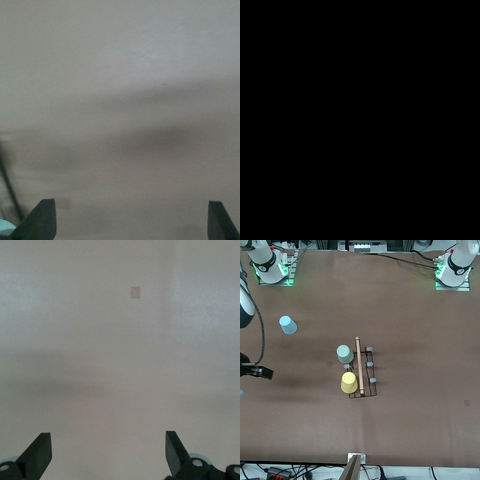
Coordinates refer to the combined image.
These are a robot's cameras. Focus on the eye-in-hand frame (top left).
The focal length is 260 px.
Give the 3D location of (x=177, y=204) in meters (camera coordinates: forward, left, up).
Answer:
(0.484, -0.109, -0.161)

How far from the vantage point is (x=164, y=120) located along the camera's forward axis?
45.8 cm

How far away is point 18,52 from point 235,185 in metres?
0.462

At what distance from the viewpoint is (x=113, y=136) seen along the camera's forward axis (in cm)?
47.9

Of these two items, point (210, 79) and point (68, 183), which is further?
point (68, 183)

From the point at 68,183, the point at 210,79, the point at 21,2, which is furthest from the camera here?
the point at 68,183

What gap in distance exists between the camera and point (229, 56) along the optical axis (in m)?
0.419

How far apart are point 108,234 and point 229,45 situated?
0.420 metres

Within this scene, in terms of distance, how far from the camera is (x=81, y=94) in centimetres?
47.5

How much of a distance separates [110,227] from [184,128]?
244 millimetres

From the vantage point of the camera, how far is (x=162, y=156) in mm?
471

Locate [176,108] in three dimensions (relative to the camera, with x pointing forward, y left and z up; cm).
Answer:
(45.0, -10.1, 2.1)

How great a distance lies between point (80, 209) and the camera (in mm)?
518

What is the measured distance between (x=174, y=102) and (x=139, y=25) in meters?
0.146

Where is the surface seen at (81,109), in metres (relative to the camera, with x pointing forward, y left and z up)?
(0.480, 0.069, 0.020)

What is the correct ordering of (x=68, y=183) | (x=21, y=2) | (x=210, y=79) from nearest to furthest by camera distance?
(x=210, y=79) → (x=21, y=2) → (x=68, y=183)

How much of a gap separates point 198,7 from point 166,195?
1.120 feet

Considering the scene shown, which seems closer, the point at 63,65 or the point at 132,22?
the point at 132,22

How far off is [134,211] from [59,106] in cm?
24.3

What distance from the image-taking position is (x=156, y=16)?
0.428 metres

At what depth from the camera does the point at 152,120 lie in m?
0.462

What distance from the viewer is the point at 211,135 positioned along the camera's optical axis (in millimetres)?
449
